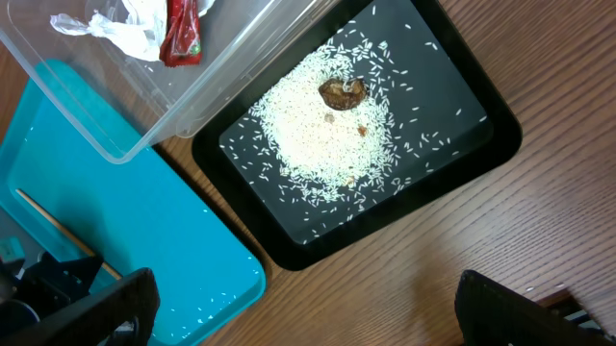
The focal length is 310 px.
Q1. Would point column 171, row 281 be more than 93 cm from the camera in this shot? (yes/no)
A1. No.

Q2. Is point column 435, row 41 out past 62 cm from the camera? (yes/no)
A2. No.

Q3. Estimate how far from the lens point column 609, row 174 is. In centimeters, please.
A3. 27.0

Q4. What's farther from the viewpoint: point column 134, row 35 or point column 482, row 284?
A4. point column 134, row 35

